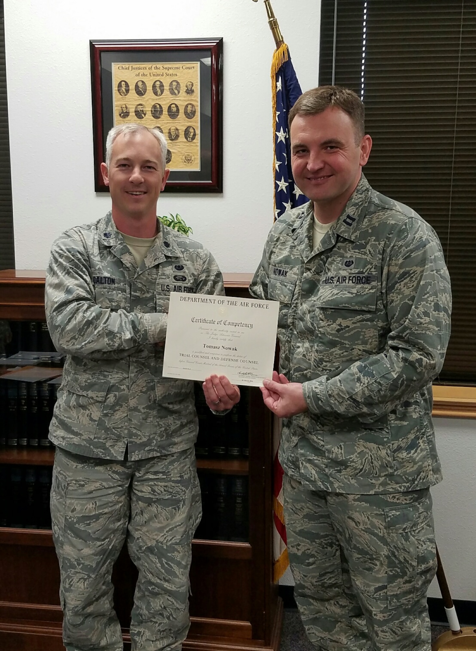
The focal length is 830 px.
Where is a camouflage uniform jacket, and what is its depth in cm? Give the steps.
Pixel: (359, 342)
Opposite edges: (361, 178), (366, 491)
Size in the image = √((366 - 361)² + (491 - 178)²) = 313 px
Real size ≈ 75.0 cm
Depth = focal length · real size / size in the image = 830 · 75.0 / 313 = 198.9 cm
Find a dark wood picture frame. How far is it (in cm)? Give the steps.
Pixel: (206, 102)
Opposite edges: (114, 41), (222, 184)
Size in the image = √((222 - 114)² + (184 - 41)²) = 179 px
Real size ≈ 59.1 cm
Depth = focal length · real size / size in the image = 830 · 59.1 / 179 = 274.0 cm
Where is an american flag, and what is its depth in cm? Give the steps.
Pixel: (283, 203)
Opposite edges: (279, 578), (283, 47)
Size in the image = √((283 - 279)² + (578 - 47)²) = 531 px
Real size ≈ 162.0 cm
Depth = focal length · real size / size in the image = 830 · 162.0 / 531 = 253.2 cm
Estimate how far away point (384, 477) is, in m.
1.993
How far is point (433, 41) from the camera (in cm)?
269.1
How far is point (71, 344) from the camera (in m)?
2.134
